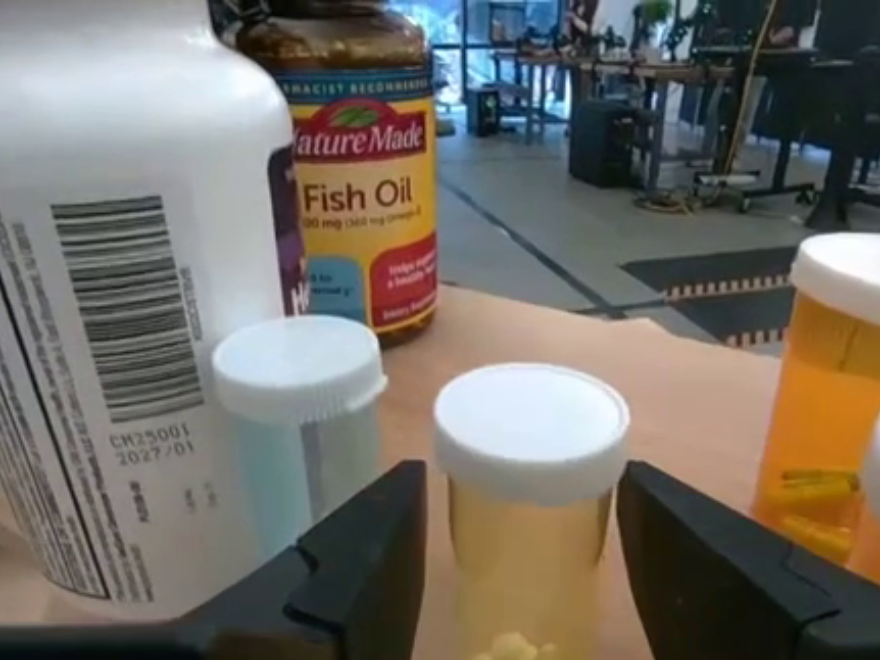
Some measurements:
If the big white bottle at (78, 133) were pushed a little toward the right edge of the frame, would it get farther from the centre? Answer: No
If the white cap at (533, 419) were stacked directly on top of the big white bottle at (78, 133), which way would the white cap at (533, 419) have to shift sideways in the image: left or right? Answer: Left
